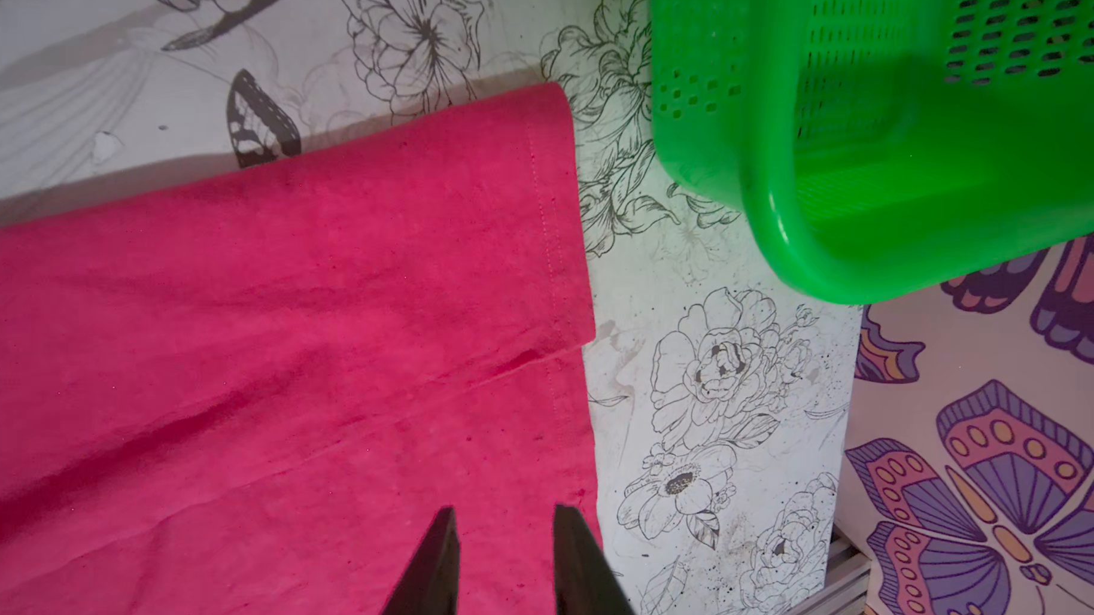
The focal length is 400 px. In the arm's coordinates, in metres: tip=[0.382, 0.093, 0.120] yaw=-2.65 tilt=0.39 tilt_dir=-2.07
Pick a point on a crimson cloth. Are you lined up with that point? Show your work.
Crimson cloth: pixel (262, 360)
Going straight down, the gripper lands at: (439, 355)
Gap right in the picture ≈ -0.075 m
Gap up in the picture ≈ 0.007 m
Picture right, in the arm's axes = (cos(yaw), sin(yaw)) = (cos(-2.65), sin(-2.65)) = (-0.882, -0.472)
Picture up, in the arm's axes = (-sin(yaw), cos(yaw)) = (0.472, -0.882)
Move = gap right × picture right + gap up × picture up = -0.075 × (-0.882, -0.472) + 0.007 × (0.472, -0.882) = (0.069, 0.029) m
Goal = tip + move = (0.382, 0.093) + (0.069, 0.029) = (0.451, 0.122) m
Length of the move = √(0.069² + 0.029²) = 0.075 m
Lined up (within 0.02 m)? 0.075 ≥ 0.02, so no
